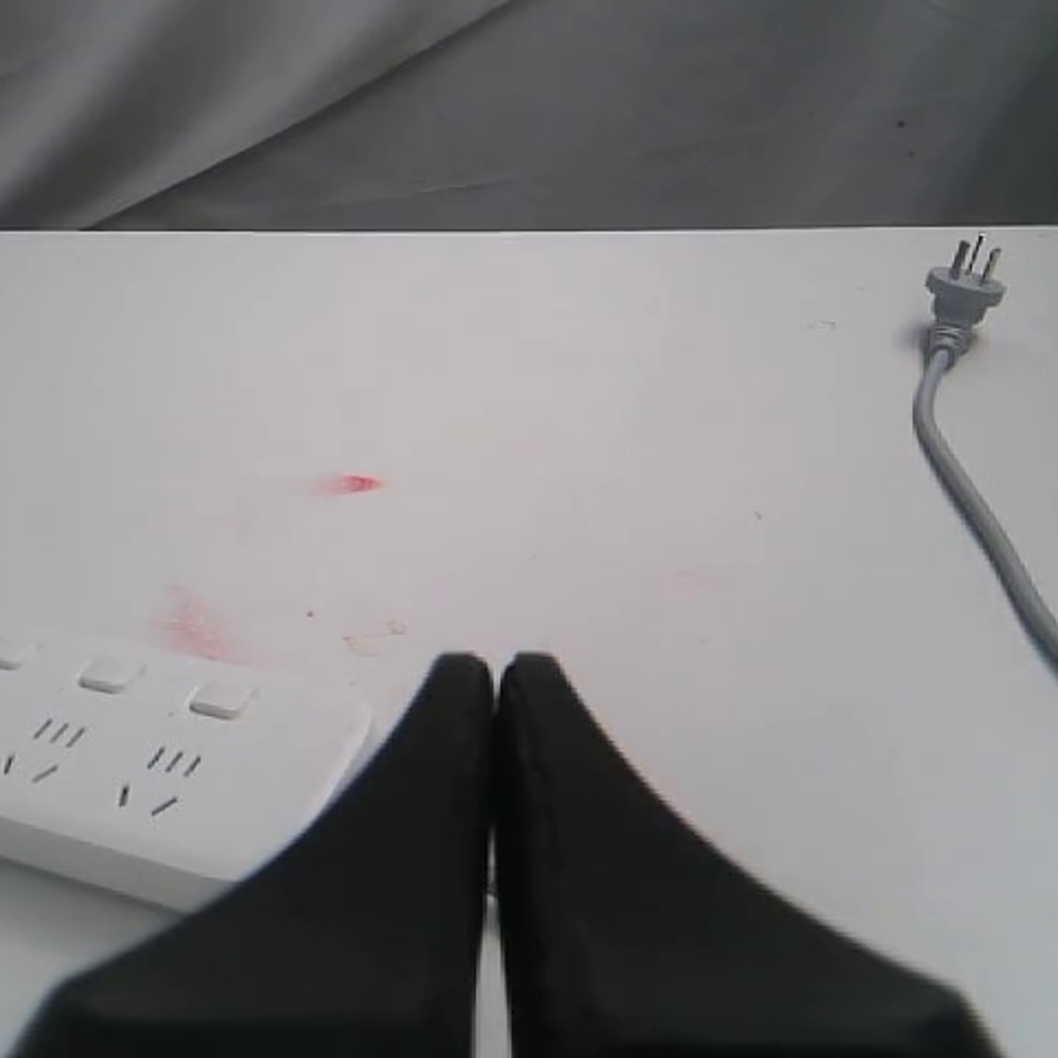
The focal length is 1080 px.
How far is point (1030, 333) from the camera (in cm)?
52.8
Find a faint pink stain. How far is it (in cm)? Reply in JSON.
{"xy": [197, 629], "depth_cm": 40.8}
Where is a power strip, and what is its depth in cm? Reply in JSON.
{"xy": [142, 772], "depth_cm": 31.3}
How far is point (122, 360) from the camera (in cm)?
60.6
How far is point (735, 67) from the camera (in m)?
1.115
